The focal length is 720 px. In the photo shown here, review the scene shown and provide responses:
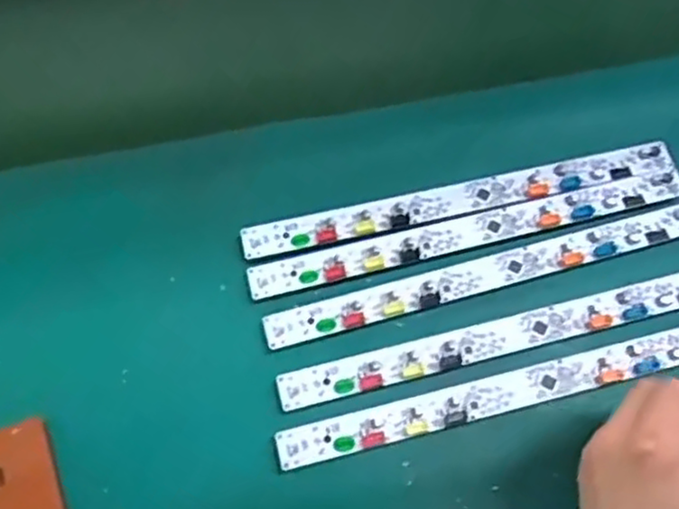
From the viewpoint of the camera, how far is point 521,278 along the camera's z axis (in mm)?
443

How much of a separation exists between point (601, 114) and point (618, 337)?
16.7cm

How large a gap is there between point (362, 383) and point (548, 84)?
0.832 ft

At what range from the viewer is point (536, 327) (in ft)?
1.399

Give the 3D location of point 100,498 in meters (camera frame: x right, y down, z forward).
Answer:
(-0.133, 0.136, 0.404)

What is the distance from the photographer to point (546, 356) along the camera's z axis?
416mm

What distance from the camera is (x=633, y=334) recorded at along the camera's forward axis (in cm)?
42.1

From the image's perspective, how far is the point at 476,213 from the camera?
1.516ft

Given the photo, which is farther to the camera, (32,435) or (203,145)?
(203,145)

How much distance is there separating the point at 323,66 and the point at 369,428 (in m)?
0.725

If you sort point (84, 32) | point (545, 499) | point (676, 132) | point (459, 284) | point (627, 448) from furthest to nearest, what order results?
point (84, 32)
point (676, 132)
point (459, 284)
point (545, 499)
point (627, 448)

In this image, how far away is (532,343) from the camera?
424 millimetres

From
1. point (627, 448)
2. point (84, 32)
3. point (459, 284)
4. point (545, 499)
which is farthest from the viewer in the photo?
point (84, 32)

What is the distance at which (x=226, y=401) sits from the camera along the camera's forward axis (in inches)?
16.75

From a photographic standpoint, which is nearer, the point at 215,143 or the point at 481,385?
the point at 481,385

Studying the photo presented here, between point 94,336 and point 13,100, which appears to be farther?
point 13,100

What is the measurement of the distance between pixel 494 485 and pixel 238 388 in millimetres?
157

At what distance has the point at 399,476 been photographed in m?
0.399

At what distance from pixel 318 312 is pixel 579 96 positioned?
24.5 centimetres

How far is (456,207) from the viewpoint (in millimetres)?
465

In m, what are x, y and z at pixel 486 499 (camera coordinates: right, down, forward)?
(0.082, 0.137, 0.398)

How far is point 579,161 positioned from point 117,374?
1.067ft

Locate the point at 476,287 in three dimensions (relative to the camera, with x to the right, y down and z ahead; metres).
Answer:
(0.085, 0.020, 0.441)
